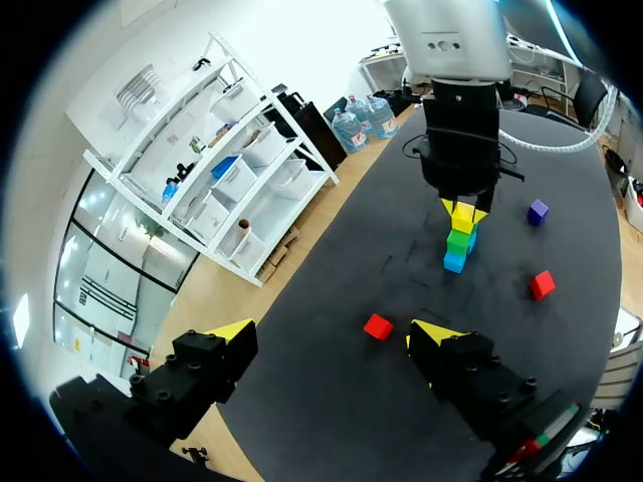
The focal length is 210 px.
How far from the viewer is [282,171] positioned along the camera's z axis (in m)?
1.615

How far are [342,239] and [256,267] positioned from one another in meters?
1.234

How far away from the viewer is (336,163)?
6.138 feet

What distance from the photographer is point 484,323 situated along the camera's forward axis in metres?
0.231

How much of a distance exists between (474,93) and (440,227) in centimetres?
27.3

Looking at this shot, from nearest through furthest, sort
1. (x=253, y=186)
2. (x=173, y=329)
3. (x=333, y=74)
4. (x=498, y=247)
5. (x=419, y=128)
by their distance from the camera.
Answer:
(x=498, y=247) < (x=419, y=128) < (x=253, y=186) < (x=333, y=74) < (x=173, y=329)

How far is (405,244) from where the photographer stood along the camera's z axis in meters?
0.372

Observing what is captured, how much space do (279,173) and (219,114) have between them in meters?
0.693

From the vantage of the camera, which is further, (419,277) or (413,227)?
(413,227)

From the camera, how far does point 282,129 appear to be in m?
1.484

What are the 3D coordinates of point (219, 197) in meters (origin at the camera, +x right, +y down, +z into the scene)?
(-0.760, -0.329, 1.270)

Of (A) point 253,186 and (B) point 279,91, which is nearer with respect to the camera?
(A) point 253,186

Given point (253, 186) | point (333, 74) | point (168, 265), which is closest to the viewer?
point (253, 186)

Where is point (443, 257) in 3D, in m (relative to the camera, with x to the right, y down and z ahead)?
(0.188, 0.020, 0.320)

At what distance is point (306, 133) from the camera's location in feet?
5.182

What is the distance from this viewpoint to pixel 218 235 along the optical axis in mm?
1251

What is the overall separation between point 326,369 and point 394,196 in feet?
1.233

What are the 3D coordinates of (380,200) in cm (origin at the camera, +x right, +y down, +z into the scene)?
(11.0, -10.2, 46.1)

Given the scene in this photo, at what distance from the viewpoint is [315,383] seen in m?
0.310

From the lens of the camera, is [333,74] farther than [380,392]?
Yes

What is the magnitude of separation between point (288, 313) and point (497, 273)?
0.399 m

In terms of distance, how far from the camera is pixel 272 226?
1625mm

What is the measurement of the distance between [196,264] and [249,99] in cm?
227.2
